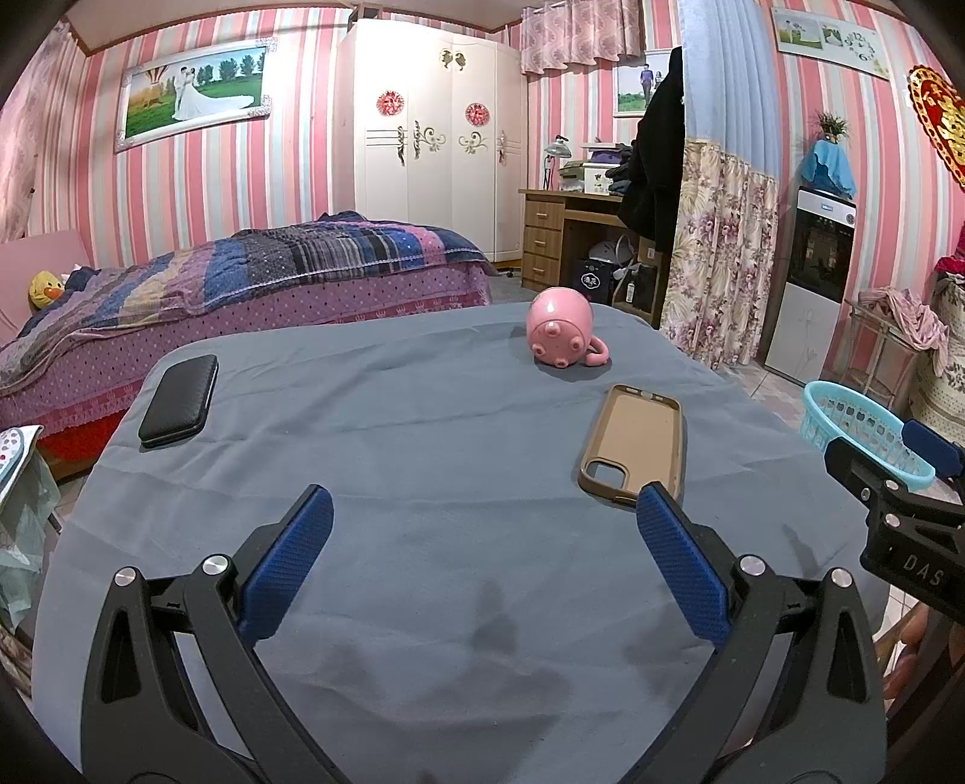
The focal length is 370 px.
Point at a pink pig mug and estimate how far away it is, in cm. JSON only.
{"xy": [560, 327], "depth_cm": 38.4}
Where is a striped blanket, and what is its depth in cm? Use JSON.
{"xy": [254, 266], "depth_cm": 98.4}
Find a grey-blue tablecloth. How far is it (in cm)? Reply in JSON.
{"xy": [392, 459], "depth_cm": 27.1}
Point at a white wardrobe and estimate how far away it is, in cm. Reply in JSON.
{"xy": [432, 139], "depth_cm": 236.9}
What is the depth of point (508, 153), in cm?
278.6
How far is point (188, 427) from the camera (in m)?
0.269
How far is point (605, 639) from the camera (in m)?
0.149
